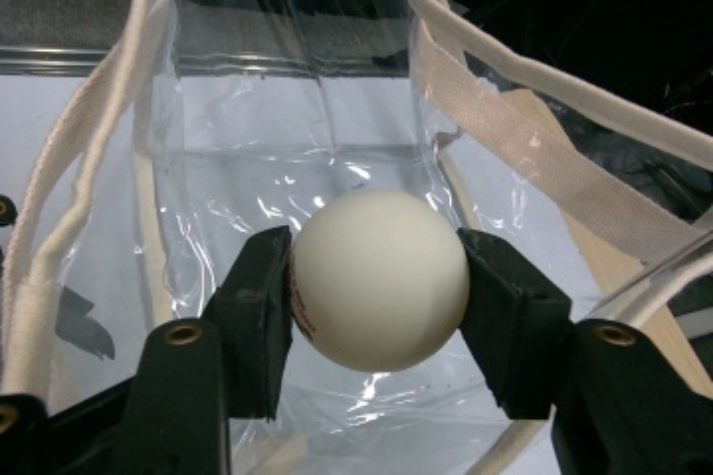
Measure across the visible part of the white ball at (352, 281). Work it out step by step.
True span: about 3.7 cm
Opposite edges: (290, 281), (468, 281)
Apparent span = 468 - 290 = 178 px
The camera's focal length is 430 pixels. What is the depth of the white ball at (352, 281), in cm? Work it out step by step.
Distance from the camera = focal length * true span / apparent span = 430 * 3.7 / 178 = 8.9 cm
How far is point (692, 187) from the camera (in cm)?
152.3
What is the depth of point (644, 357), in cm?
6.2
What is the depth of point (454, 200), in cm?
36.0
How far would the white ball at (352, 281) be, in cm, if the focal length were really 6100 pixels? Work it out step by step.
Distance from the camera = focal length * true span / apparent span = 6100 * 3.7 / 178 = 126.8 cm
